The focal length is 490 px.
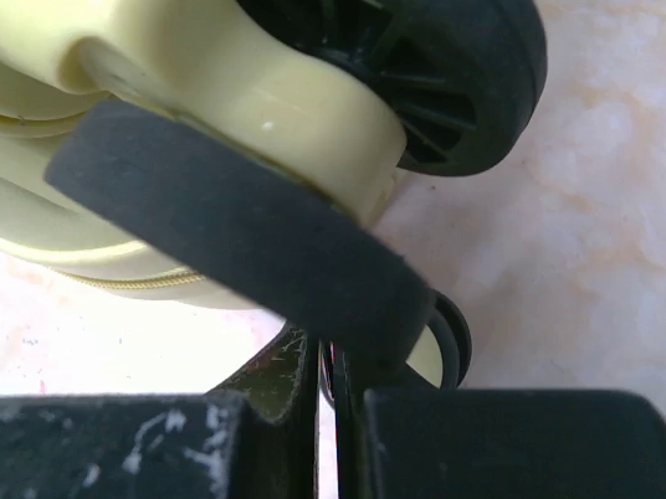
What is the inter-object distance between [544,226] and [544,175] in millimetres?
26

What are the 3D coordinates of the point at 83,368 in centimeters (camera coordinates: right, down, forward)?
(-14.2, 6.8, 28.1)

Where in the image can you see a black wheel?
(234, 222)

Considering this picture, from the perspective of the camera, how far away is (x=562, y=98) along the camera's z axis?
24.1 cm

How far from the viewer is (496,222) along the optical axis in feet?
0.77

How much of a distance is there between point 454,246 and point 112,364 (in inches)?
7.79

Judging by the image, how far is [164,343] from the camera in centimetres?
26.9

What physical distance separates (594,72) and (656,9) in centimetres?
4.7

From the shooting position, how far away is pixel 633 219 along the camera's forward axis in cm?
21.4

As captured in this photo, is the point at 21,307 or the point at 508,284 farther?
the point at 21,307

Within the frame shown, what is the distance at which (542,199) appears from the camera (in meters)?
0.23

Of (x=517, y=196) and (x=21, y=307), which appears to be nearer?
(x=517, y=196)

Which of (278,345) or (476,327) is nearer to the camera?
(278,345)

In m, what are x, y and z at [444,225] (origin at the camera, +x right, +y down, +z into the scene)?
(0.055, -0.012, 0.241)

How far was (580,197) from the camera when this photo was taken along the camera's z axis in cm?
22.4

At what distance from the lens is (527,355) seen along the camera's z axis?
212 mm

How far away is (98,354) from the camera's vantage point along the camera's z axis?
0.28m

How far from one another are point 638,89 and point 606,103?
16 millimetres
